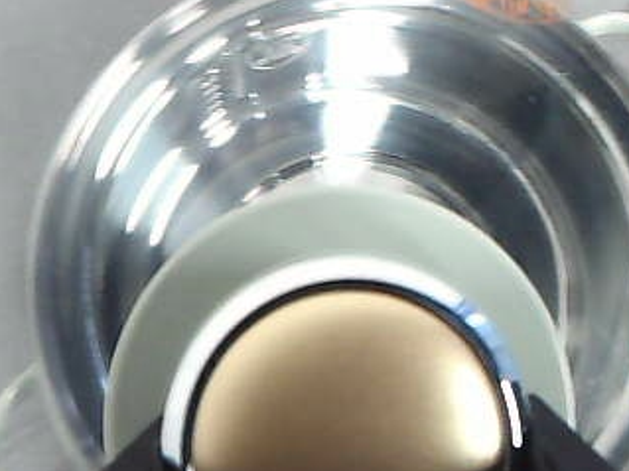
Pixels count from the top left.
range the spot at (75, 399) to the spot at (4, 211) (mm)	202
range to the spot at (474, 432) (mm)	104
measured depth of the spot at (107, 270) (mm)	308
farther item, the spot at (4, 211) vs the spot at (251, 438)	spot at (4, 211)
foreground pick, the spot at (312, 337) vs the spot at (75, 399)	spot at (312, 337)
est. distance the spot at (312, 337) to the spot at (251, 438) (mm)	13
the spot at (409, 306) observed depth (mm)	106
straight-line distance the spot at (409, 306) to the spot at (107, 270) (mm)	218
